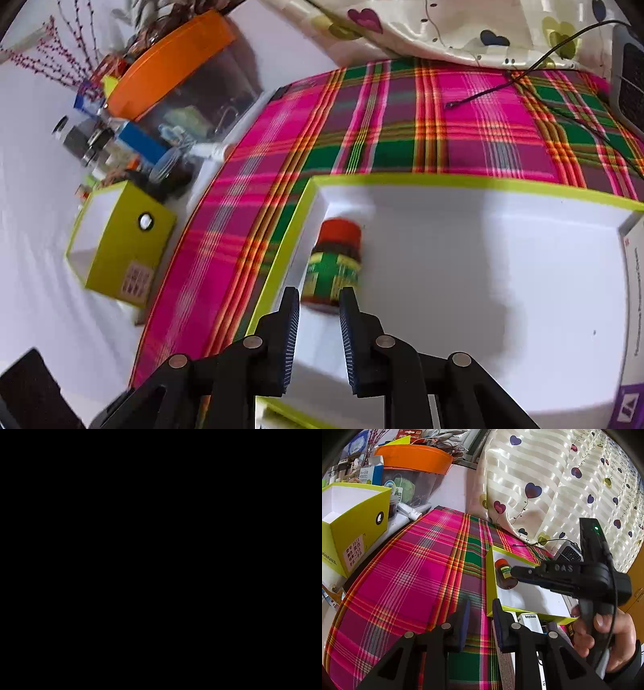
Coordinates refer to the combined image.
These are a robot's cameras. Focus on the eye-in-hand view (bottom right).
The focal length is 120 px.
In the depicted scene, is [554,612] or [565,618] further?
[554,612]

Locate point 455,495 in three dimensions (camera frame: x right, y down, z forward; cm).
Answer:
(-10.9, -31.3, 43.9)

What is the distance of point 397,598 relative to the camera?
0.418ft

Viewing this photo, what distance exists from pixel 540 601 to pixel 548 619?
0.214 ft

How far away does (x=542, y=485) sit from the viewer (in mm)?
322

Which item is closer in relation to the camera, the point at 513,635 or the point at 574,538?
the point at 513,635

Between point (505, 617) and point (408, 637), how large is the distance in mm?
73

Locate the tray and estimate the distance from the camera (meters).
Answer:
[490, 581], 0.200 meters

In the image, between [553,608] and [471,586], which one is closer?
[471,586]

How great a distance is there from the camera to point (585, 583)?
8.9cm

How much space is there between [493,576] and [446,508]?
0.41 metres

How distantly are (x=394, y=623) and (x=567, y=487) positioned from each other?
70.6 cm

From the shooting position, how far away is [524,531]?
0.52m

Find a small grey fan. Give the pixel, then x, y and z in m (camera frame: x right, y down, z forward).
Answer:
[569,553], at (0.376, -0.070, 0.425)

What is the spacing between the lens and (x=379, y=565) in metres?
0.14

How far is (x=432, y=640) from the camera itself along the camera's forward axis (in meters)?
0.06

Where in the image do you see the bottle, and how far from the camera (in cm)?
[503,573], 20.9 cm

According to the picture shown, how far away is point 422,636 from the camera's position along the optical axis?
0.230 ft

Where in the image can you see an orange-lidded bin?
(412, 455)

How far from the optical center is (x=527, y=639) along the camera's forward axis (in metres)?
0.06

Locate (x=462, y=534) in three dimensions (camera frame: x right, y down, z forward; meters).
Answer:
(-0.051, -0.098, 0.324)

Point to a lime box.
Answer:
[352,533]
